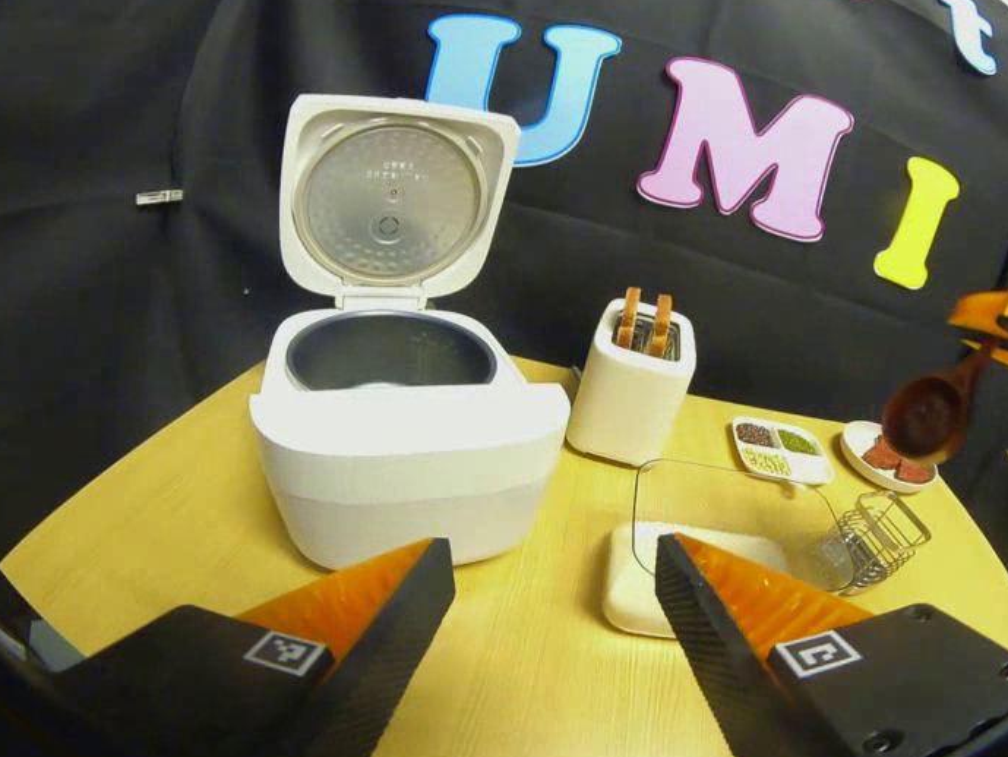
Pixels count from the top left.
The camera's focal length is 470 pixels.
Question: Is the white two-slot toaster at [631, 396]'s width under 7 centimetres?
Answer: No

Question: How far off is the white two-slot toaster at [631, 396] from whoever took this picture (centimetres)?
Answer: 51.8 centimetres

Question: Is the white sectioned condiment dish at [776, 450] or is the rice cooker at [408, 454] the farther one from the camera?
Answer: The white sectioned condiment dish

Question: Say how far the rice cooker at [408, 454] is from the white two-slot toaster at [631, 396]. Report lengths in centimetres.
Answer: 31.1 centimetres

